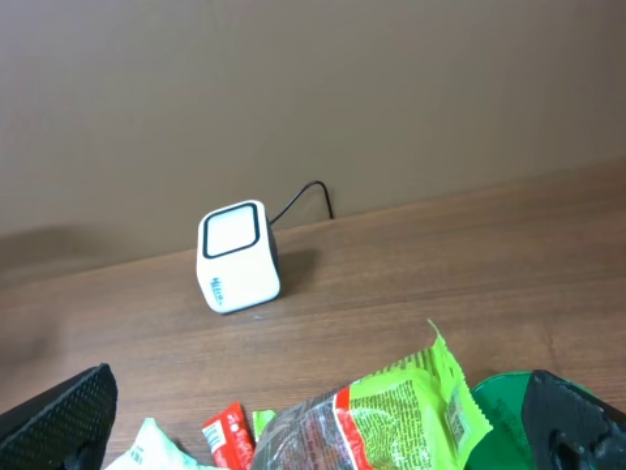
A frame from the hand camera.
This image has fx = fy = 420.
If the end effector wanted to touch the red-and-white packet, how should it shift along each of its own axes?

left by 74 millimeters; down by 207 millimeters; forward by 164 millimeters

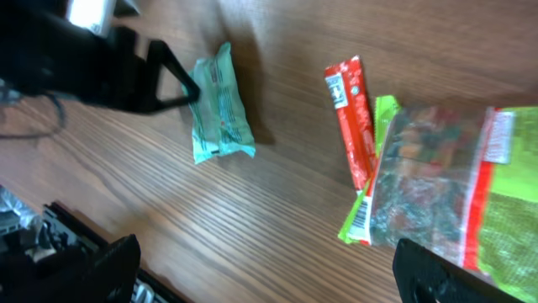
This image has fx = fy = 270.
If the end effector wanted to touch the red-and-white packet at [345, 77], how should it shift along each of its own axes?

right by 75 millimeters; up by 27 millimeters; forward by 197 millimeters

